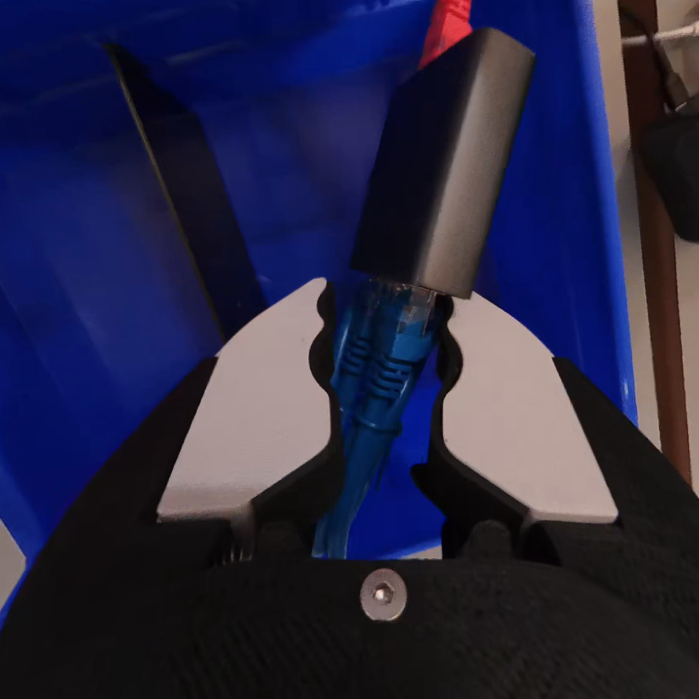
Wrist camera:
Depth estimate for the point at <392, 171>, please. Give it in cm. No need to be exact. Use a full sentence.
Seen from the camera, the point at <392, 171> lies at a depth of 11 cm.

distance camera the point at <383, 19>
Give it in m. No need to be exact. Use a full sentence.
Seen from the camera, the point at <383, 19> lies at a depth of 0.15 m.

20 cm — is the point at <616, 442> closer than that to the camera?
yes

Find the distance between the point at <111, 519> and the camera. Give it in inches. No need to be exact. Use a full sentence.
The point at <111, 519> lies at roughly 3 in from the camera.

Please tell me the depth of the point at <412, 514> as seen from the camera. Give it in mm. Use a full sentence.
The point at <412, 514> has a depth from the camera of 225 mm.

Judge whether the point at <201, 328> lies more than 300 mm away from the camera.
no

